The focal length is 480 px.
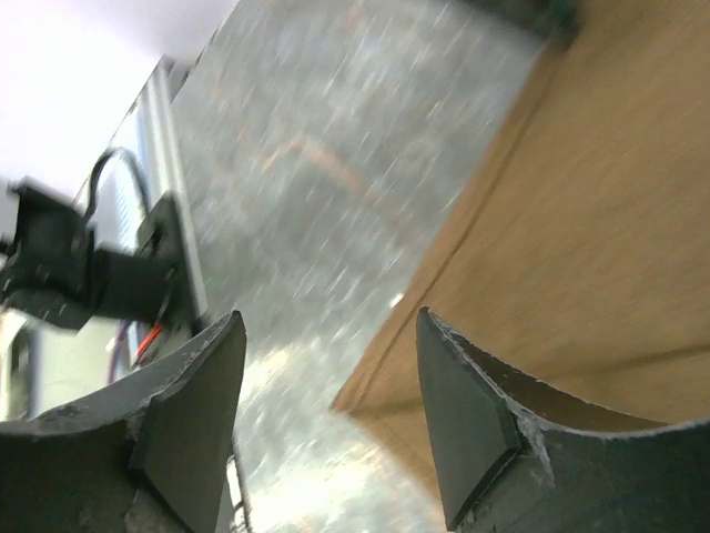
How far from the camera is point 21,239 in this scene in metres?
0.303

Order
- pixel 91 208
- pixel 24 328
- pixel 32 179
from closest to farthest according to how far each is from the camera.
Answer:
pixel 91 208 → pixel 32 179 → pixel 24 328

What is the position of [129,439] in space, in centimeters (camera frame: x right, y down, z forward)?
(-3.1, 2.4, 6.4)

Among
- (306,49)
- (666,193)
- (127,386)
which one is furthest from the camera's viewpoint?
(306,49)

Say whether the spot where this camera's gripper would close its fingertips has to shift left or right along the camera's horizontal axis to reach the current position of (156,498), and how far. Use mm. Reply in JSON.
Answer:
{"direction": "left", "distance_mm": 23}

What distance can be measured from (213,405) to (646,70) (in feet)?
0.673

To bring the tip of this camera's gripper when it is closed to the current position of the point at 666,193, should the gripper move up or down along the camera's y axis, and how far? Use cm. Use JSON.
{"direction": "up", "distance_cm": 4.4}

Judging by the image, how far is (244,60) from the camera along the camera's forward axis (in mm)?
427

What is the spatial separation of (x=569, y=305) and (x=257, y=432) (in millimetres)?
211

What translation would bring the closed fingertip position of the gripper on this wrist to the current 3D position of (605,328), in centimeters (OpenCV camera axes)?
(10.2, 0.6, 3.4)

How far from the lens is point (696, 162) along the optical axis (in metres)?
0.178

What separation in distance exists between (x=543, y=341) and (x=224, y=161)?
31.2 cm

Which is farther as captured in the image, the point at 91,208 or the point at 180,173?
the point at 180,173

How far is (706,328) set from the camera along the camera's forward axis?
0.165 m

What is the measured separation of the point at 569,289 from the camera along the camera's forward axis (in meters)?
0.195

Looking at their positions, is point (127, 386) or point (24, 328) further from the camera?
point (24, 328)

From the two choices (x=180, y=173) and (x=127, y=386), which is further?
(x=180, y=173)

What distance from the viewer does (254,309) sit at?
1.117 ft

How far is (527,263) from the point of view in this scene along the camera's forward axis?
207 mm

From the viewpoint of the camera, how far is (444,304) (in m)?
0.227

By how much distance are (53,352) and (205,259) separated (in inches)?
14.36

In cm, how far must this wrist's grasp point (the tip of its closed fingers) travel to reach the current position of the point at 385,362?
9.5

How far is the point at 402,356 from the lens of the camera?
232 millimetres

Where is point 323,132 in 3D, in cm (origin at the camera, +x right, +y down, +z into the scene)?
(-2.2, -9.2, 32.8)

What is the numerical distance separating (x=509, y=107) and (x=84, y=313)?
31.6 centimetres

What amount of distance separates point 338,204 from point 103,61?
0.429 metres

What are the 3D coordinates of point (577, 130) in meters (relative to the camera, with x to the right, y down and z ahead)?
(0.095, -0.058, 0.210)
